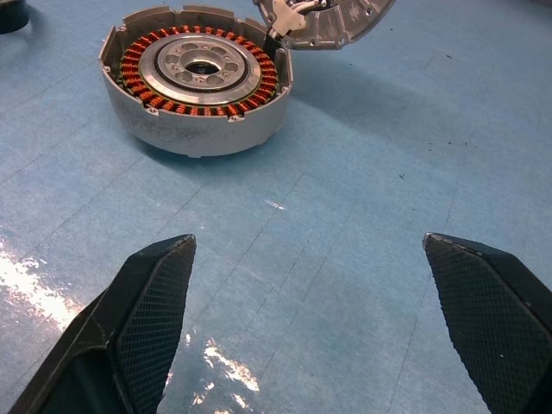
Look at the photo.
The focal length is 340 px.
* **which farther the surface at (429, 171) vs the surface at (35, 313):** the surface at (429, 171)
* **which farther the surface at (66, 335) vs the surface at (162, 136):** the surface at (162, 136)
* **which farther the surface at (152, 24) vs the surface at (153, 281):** the surface at (152, 24)
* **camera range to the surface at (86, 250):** 5.8 inches
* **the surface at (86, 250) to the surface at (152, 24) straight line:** 5.3 inches
